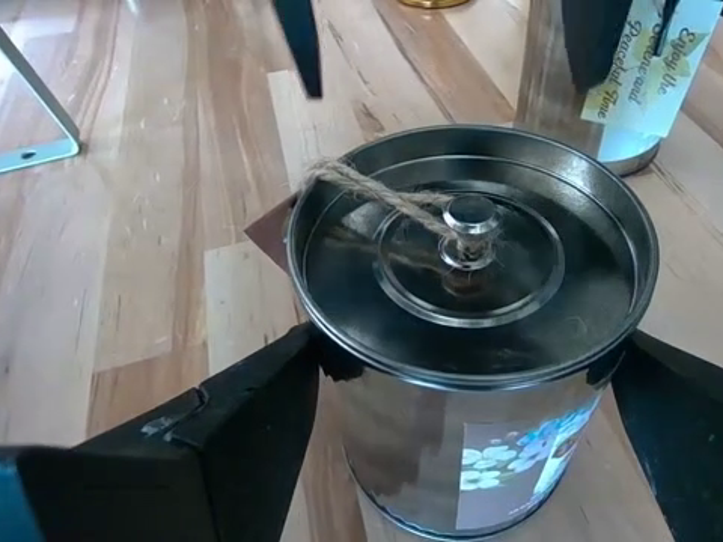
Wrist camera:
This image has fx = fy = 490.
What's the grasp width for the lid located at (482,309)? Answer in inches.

2.9 inches.

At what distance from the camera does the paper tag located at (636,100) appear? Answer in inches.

7.8 inches.

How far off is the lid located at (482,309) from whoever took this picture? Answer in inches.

3.7 inches.

